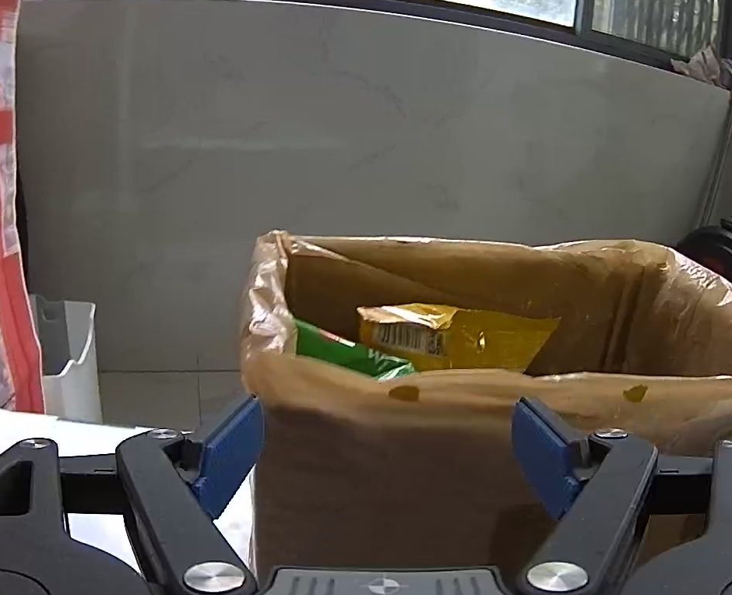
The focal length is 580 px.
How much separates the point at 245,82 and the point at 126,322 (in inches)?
27.26

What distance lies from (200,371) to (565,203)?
117.9cm

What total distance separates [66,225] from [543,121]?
1.324m

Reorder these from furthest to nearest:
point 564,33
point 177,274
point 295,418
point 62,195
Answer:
point 564,33 → point 177,274 → point 62,195 → point 295,418

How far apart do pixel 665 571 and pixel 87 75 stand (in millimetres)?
1447

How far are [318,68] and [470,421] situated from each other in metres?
1.302

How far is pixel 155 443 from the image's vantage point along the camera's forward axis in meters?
0.096

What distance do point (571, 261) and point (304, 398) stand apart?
0.909ft

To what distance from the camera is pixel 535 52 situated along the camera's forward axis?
4.840 feet

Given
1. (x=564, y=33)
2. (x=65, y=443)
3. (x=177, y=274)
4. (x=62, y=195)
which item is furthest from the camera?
(x=564, y=33)

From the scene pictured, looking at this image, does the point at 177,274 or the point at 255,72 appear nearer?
the point at 255,72

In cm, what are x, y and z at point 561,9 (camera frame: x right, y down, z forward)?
(60.7, -89.4, 158.6)

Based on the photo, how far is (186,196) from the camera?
1376mm

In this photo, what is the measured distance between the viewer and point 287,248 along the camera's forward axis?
36.2 cm

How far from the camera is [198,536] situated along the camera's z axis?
0.070 meters

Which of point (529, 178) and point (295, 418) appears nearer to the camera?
point (295, 418)

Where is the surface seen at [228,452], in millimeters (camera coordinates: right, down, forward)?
(-27, 31, 110)

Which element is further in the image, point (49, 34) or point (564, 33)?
point (564, 33)

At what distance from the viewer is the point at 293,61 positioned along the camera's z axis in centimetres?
132.1

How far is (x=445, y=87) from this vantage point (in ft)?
4.750

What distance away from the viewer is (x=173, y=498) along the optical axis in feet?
0.258

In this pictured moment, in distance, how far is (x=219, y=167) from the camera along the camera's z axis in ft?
4.505

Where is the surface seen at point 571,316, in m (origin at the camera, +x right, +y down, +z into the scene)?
(0.152, 0.015, 0.411)
